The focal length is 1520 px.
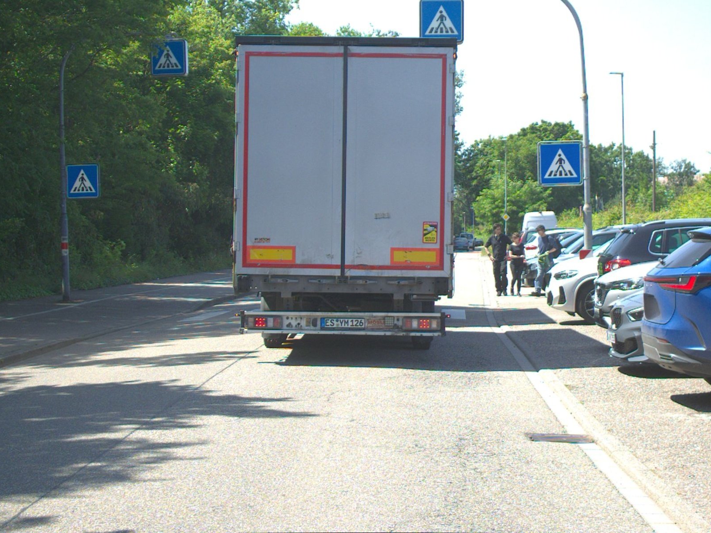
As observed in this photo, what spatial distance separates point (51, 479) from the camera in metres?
9.42

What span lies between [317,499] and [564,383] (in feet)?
24.2

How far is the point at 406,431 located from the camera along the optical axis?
39.3ft

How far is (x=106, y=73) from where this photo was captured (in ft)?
135

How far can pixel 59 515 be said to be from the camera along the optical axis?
8.16 m

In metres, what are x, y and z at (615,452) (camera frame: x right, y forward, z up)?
(1.91, 11.19, -1.36)

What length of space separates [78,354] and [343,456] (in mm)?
11098

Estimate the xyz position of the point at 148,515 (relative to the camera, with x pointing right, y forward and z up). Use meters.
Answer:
(-1.11, 8.21, -1.33)

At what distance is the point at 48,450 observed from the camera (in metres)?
10.8

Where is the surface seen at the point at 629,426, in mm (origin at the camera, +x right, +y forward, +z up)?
(2241, 12440, -1298)

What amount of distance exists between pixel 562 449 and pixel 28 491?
412cm

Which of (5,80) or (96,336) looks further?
(5,80)

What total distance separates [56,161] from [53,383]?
24.4 meters

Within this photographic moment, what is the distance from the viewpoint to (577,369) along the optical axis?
1736 centimetres

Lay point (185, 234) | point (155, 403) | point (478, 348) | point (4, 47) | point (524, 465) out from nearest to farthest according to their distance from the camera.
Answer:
point (524, 465)
point (155, 403)
point (478, 348)
point (4, 47)
point (185, 234)

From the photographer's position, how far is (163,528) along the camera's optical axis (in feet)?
25.7

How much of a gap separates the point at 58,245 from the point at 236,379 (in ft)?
88.7

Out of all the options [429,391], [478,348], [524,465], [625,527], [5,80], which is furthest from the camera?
[5,80]

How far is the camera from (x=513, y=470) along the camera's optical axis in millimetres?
10217

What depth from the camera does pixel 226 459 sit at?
10.2 meters

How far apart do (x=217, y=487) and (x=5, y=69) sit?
28.7 metres

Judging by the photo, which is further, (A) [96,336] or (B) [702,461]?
(A) [96,336]

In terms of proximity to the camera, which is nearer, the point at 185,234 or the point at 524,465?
the point at 524,465
